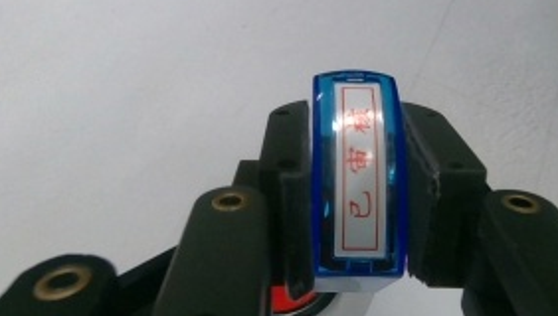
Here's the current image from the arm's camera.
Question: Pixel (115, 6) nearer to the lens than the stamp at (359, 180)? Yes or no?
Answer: No.

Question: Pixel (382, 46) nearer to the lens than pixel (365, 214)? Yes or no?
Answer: No.

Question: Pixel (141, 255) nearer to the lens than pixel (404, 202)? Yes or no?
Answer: No.

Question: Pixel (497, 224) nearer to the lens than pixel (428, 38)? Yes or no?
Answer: Yes.

